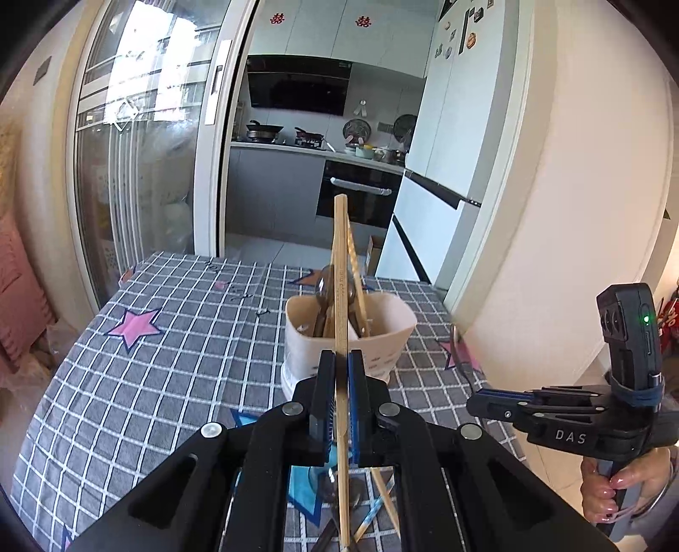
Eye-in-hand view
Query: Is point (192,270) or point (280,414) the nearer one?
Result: point (280,414)
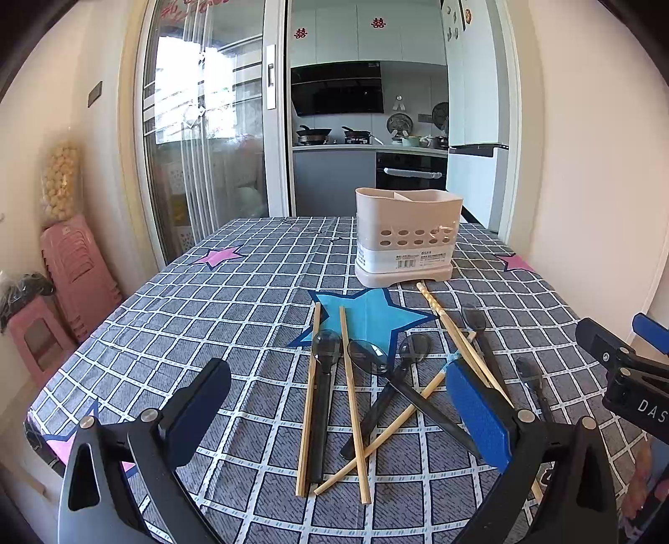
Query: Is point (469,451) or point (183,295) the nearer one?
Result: point (469,451)
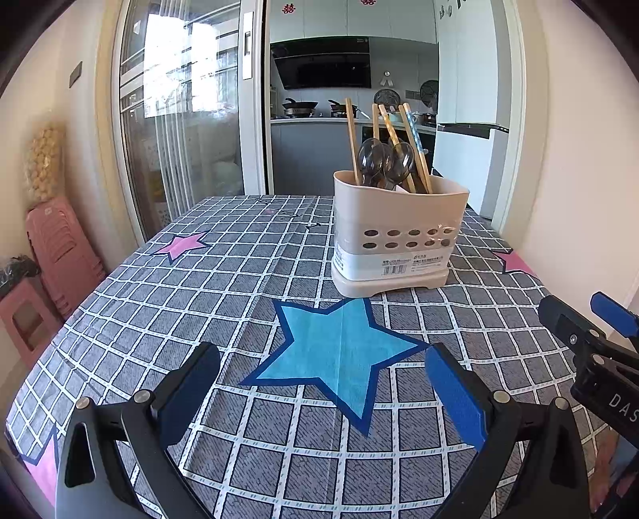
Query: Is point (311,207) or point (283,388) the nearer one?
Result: point (283,388)
